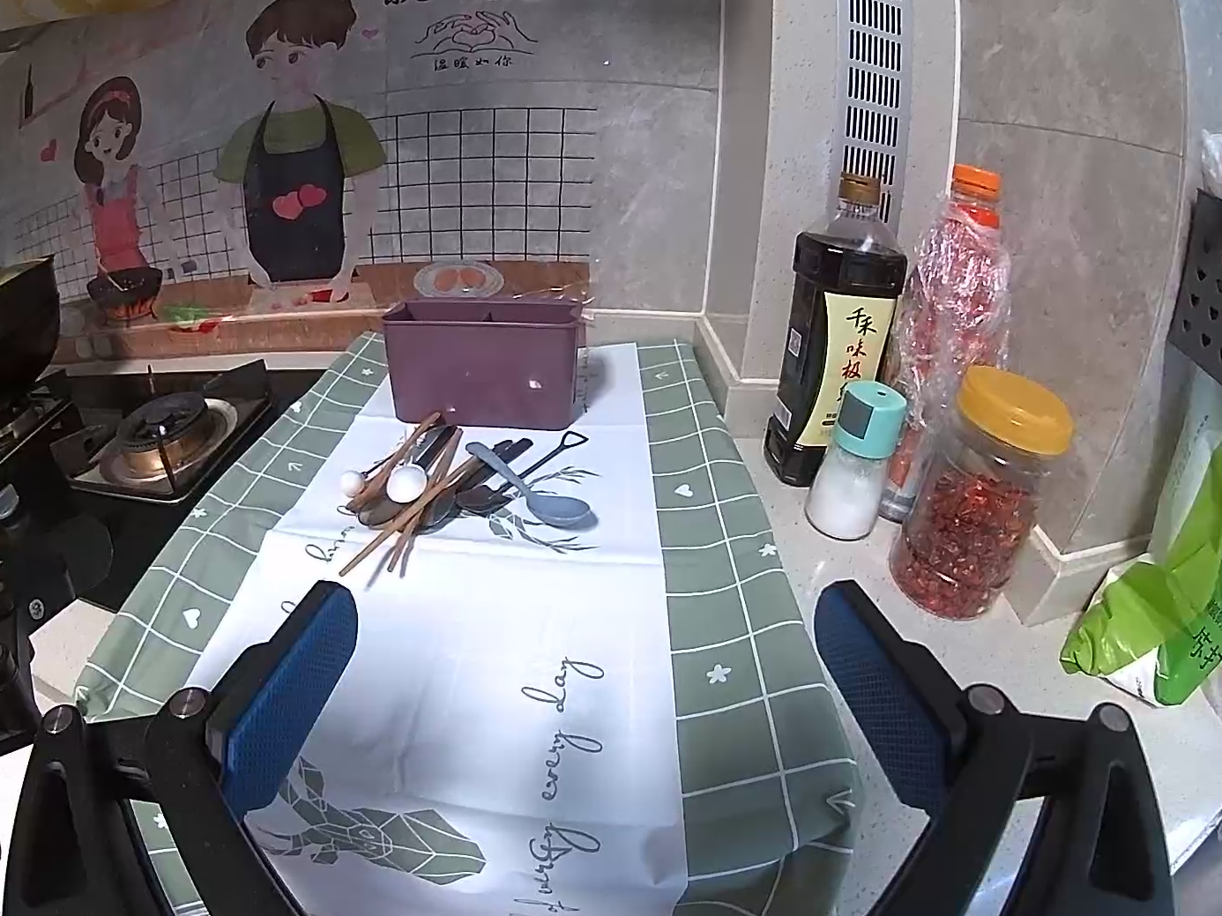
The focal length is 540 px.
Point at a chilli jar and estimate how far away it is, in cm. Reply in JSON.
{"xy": [953, 557], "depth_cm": 29.8}
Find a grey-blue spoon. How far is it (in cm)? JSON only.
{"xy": [552, 510], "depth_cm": 41.1}
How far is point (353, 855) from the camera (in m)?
0.17
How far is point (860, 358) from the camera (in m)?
0.39
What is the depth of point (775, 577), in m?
0.33
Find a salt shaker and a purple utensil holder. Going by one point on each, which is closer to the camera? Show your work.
Salt shaker: pixel (845, 494), depth ≈ 37.9 cm
Purple utensil holder: pixel (488, 362), depth ≈ 49.5 cm
Comparison: 37.9 < 49.5
Answer: salt shaker
